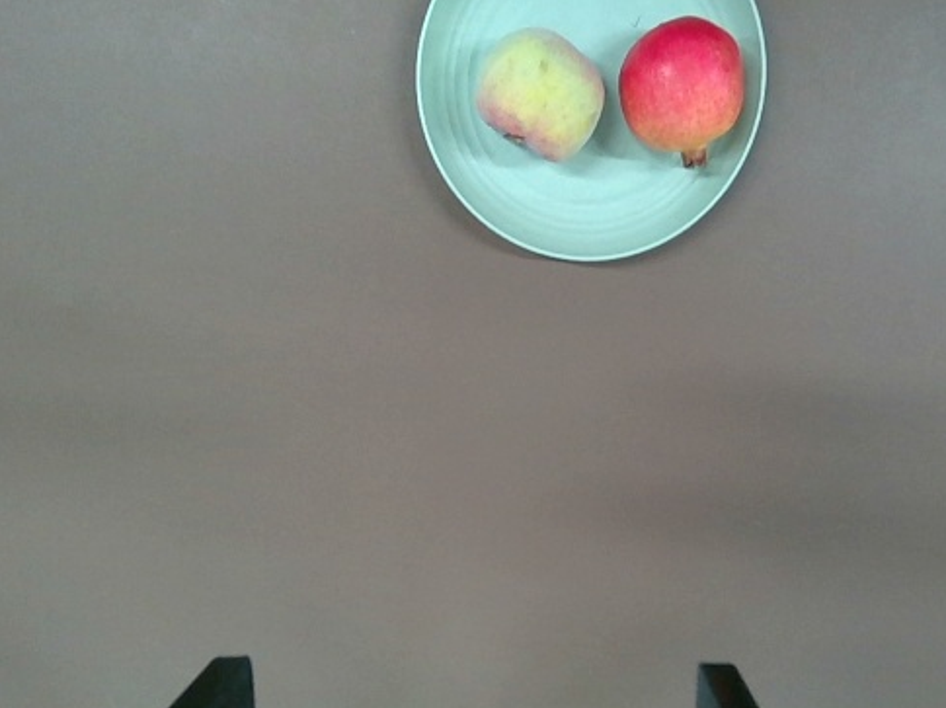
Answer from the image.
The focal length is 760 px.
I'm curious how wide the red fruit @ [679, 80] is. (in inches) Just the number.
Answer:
3.0
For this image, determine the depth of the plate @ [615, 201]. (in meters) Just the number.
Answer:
0.529
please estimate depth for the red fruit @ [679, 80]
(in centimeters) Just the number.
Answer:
44.4
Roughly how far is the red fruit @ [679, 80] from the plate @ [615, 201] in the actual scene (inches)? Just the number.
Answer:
4.0
